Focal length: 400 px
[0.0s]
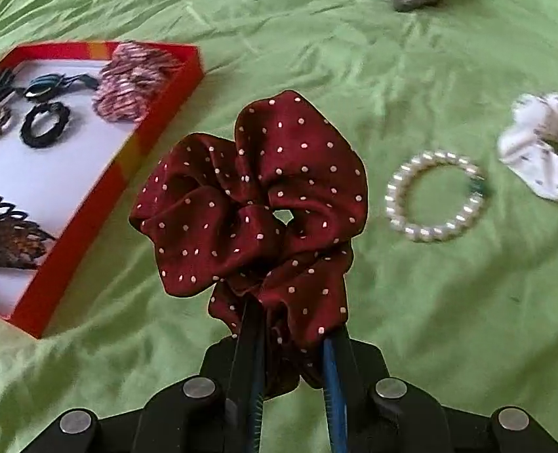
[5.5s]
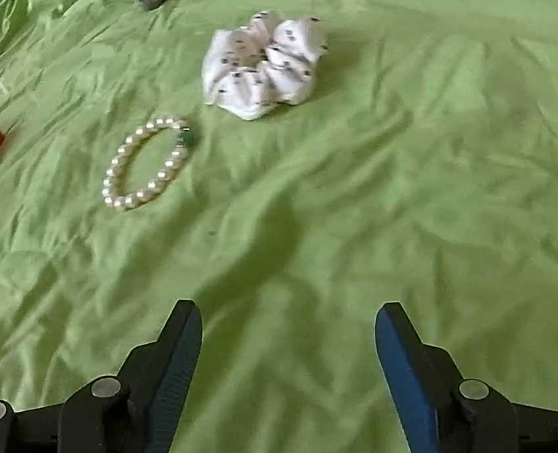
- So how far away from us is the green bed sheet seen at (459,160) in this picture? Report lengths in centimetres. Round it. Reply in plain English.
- It's roughly 19 centimetres from the lens.
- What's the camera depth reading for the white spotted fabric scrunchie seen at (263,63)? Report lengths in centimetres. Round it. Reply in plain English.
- Somewhere near 24 centimetres.
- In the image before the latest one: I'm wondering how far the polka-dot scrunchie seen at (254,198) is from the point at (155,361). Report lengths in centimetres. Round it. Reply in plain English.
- That's roughly 13 centimetres.
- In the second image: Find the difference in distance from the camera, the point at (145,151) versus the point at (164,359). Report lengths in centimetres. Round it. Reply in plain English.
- Depth difference is 18 centimetres.
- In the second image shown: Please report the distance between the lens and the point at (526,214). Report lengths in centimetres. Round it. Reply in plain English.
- It's 16 centimetres away.
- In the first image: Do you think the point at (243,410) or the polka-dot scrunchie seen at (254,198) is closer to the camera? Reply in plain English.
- The point at (243,410).
